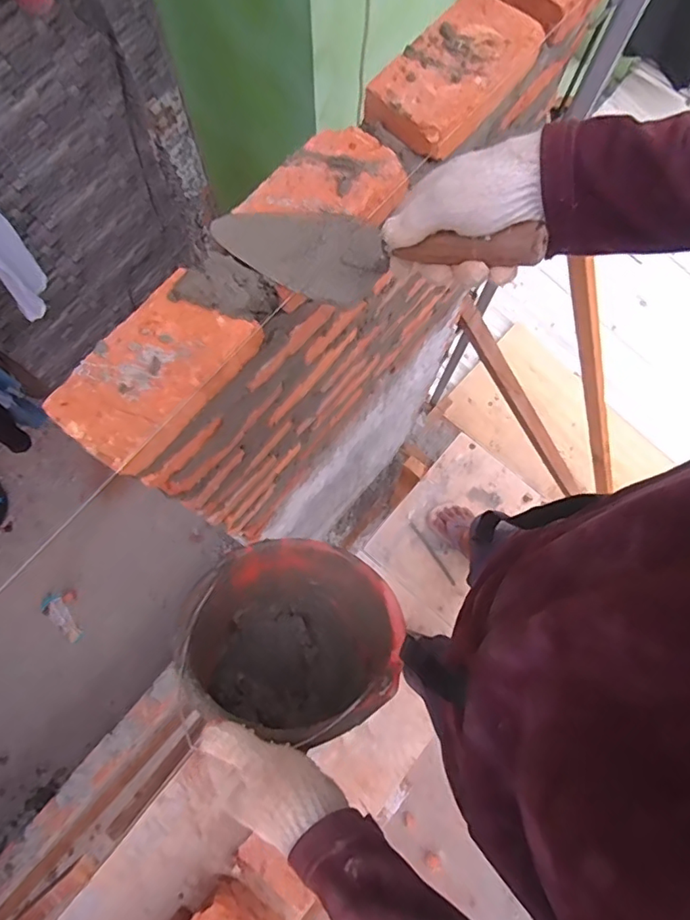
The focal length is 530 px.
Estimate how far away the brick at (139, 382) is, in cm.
49.5
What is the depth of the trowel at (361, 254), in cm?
45.5
